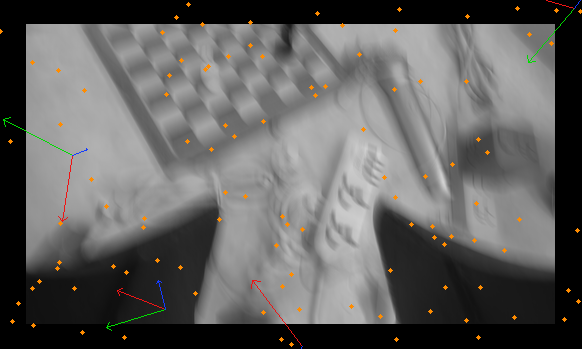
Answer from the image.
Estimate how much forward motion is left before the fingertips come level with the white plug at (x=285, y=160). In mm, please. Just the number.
132

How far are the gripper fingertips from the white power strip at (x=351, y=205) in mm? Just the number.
185

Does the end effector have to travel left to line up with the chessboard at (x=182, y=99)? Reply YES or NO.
YES

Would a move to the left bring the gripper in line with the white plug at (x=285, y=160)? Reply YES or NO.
YES

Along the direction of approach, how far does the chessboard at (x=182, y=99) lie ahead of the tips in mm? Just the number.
213

